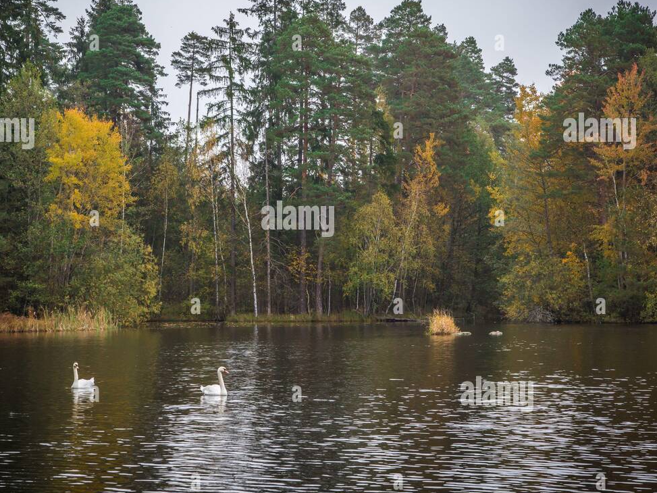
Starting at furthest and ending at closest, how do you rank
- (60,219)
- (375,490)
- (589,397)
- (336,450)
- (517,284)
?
(517,284) → (60,219) → (589,397) → (336,450) → (375,490)

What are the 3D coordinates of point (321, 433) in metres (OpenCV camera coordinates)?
(-0.18, 4.48, 21.05)

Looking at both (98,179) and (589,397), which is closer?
(589,397)

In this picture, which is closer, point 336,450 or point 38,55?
point 336,450

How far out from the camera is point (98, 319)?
60706 mm

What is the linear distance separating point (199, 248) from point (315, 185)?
11305mm

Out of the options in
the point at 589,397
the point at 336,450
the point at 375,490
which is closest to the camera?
the point at 375,490

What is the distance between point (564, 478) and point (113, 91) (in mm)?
69057

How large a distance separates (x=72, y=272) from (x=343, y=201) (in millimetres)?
24943

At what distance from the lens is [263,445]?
768 inches

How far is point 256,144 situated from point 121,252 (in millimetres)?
17997

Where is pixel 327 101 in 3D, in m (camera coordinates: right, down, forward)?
(-0.07, -12.56, 76.48)

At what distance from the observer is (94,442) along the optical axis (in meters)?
19.6

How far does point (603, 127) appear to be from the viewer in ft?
228

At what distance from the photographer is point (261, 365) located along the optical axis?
3703cm

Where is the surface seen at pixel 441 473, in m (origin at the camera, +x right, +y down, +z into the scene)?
(2.14, 4.31, 16.83)

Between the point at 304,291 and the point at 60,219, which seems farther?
the point at 304,291

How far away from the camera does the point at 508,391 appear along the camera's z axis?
28809 mm

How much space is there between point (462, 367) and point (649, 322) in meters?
38.4

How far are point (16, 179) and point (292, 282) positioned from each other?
26961mm

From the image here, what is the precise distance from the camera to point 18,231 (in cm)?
6079

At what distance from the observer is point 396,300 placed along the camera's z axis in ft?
249

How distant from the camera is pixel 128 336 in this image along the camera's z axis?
54.0 meters
